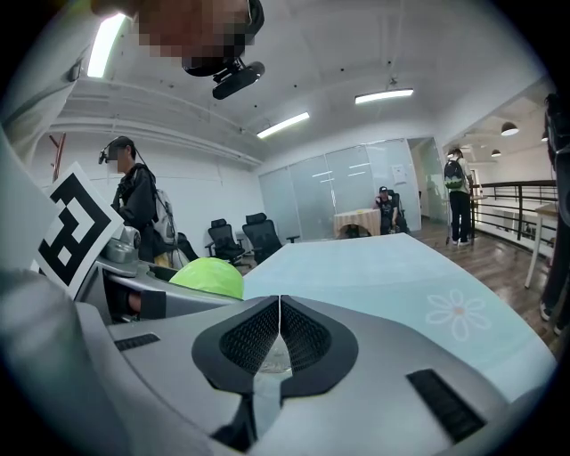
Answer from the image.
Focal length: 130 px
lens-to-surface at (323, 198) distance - 3.37 meters.
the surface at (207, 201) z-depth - 2.67 meters.
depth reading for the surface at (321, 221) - 3.48 meters.
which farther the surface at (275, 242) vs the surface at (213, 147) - The surface at (213, 147).
